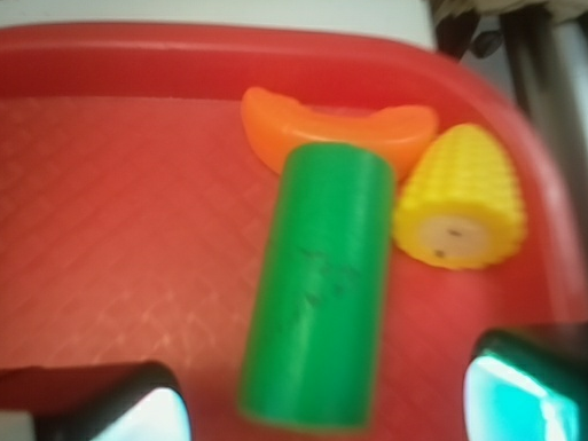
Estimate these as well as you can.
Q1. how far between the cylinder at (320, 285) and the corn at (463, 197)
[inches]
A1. 1.6 inches

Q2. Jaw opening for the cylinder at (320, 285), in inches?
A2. 1.1 inches

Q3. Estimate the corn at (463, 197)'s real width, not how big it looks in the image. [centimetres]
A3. 3.2 centimetres

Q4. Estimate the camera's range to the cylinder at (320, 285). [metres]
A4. 0.083 metres

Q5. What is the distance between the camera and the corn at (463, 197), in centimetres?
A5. 9.0 centimetres

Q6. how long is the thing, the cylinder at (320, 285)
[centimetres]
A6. 6.7 centimetres

